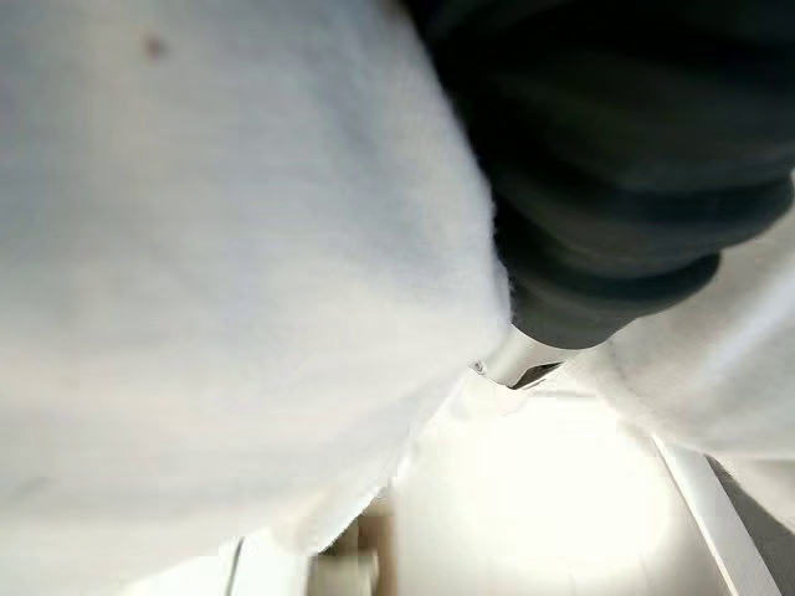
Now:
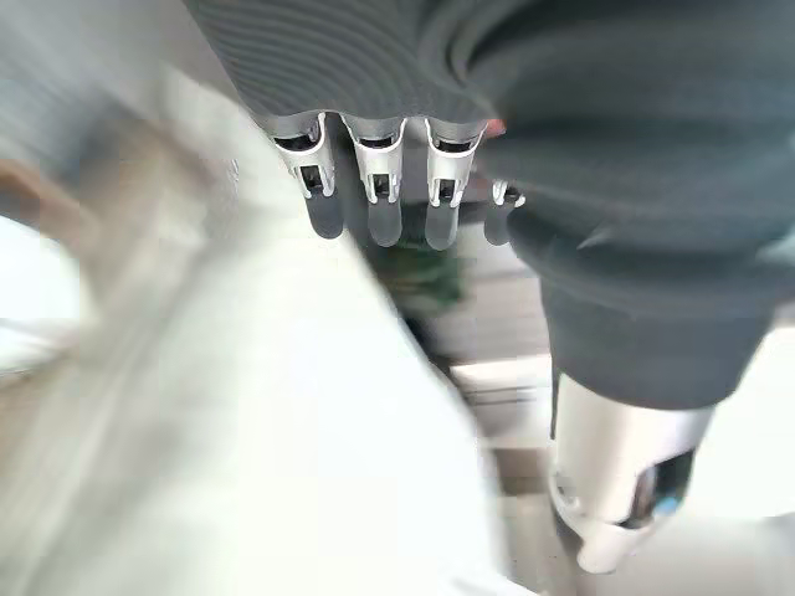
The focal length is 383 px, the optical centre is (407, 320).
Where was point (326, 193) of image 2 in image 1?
moved
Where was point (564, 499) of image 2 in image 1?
on the gripper
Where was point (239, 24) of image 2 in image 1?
moved
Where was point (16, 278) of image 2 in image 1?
out of view
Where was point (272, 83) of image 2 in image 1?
moved
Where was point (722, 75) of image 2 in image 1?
moved
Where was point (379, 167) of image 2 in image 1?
moved
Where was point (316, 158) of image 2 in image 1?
moved
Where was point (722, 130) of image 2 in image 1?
moved
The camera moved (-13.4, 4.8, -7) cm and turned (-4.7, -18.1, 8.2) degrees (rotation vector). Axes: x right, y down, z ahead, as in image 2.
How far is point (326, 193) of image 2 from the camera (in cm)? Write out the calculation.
Same point in image 1: it moved, so can't triangulate
Depth by eye ≈ 15.5 cm
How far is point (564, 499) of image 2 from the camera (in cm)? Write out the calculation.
Same point in image 1: it moves with the camera, so can't triangulate
Depth by eye ≈ 8.1 cm
